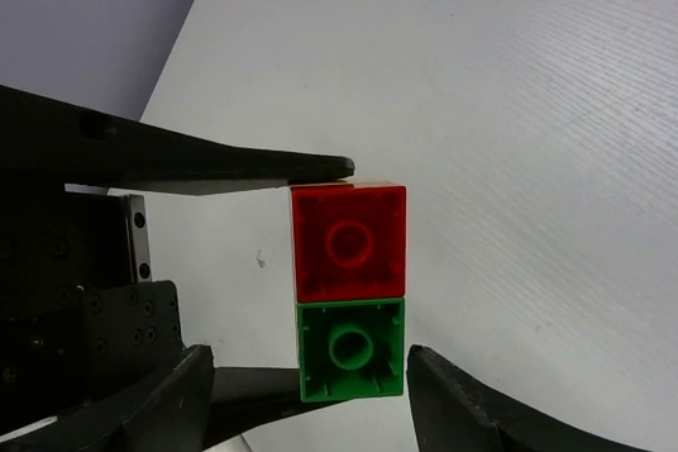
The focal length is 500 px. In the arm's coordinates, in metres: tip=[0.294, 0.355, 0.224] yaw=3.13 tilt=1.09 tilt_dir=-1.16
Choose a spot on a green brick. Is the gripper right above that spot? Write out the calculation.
Green brick: pixel (351, 341)
Where the gripper would land: (313, 354)
Gap right in the picture ~ 0.008 m
Gap up in the picture ~ 0.004 m
Picture right, in the arm's axes = (cos(yaw), sin(yaw)) = (cos(3.13), sin(3.13)) = (-1.000, 0.012)
Picture up, in the arm's axes = (-sin(yaw), cos(yaw)) = (-0.012, -1.000)
Move = gap right * picture right + gap up * picture up = 0.008 * (-1.000, 0.012) + 0.004 * (-0.012, -1.000) = (-0.008, -0.004) m
New position = tip + move = (0.294, 0.355) + (-0.008, -0.004) = (0.286, 0.351) m
Distance to move = sqrt((-0.008)**2 + (-0.004)**2) = 0.009 m
Lined up (within 0.02 m)? 0.009 < 0.02, so yes
